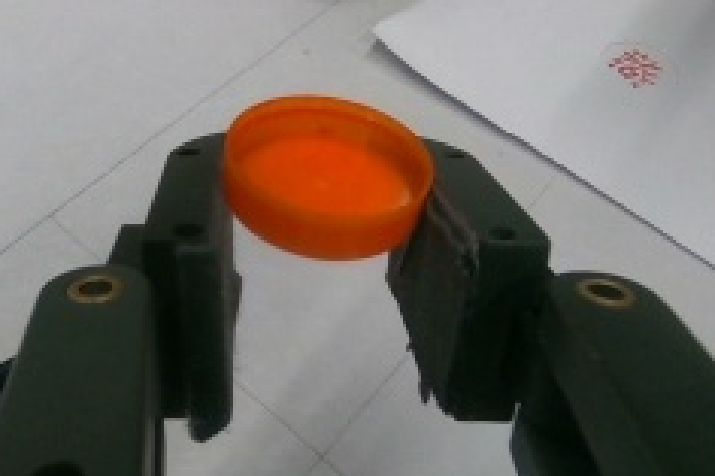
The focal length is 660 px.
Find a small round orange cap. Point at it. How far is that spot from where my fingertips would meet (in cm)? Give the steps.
Where the fingertips would meet: pixel (298, 226), depth ≈ 10.8 cm
Small round orange cap: pixel (328, 177), depth ≈ 8.1 cm
Ahead = object depth - fingertip depth = 8.1 - 10.8 = -2.7 cm
Right of the fingertips ≈ 0.3 cm
Down from the fingertips ≈ -0.5 cm
Distance = sqrt(ahead^2 + right^2 + down^2) = sqrt((-2.7)^2 + 0.3^2 + (-0.5)^2) = 2.8 cm
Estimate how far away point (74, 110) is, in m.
0.192
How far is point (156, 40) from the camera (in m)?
0.209
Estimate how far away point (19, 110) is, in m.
0.191
